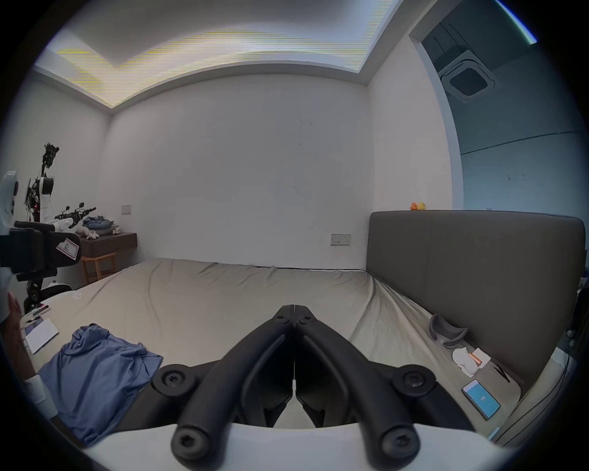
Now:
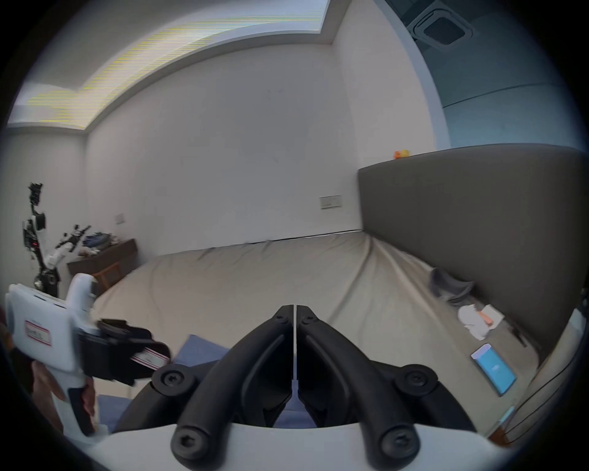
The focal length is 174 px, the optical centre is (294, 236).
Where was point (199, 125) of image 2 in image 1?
[227, 138]
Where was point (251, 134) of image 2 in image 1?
[276, 160]
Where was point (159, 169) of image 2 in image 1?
[178, 171]
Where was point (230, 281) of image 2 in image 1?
[237, 302]
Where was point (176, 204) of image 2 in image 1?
[188, 210]
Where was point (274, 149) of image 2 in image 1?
[295, 179]
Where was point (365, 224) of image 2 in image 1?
[368, 265]
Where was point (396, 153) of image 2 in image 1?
[413, 204]
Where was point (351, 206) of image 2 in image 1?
[358, 246]
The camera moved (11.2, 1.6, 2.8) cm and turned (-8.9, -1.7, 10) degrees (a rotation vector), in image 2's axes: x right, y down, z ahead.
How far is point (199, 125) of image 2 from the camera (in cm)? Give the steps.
Same point in image 1: (227, 138)
Lens distortion: too large to triangulate
Depth by eye: about 114.3 cm
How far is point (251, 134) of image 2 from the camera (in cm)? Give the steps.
Same point in image 1: (276, 160)
Lens distortion: too large to triangulate
Depth by eye: about 121.4 cm
